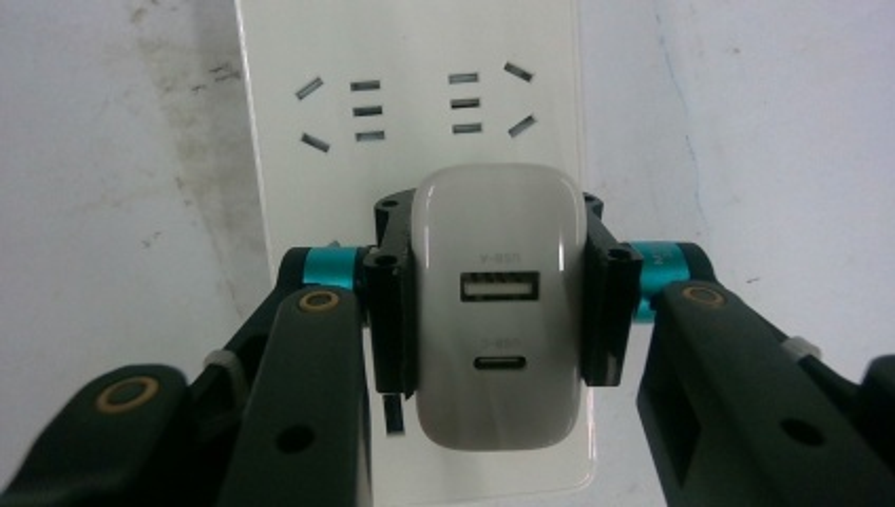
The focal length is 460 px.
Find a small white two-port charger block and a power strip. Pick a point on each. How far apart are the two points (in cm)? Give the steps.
Small white two-port charger block: pixel (499, 231), depth ≈ 9.1 cm
Power strip: pixel (406, 89), depth ≈ 11.1 cm
Difference in the image plane ≈ 4.1 cm
Depth difference = 11.1 - 9.1 = 2.0 cm
Straight-line distance = sqrt(difference in the image plane^2 + depth difference^2) = sqrt(4.1^2 + 2.0^2) = 4.6 cm
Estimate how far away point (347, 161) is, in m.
0.11
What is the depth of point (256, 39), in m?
0.11
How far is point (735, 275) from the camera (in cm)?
15.1
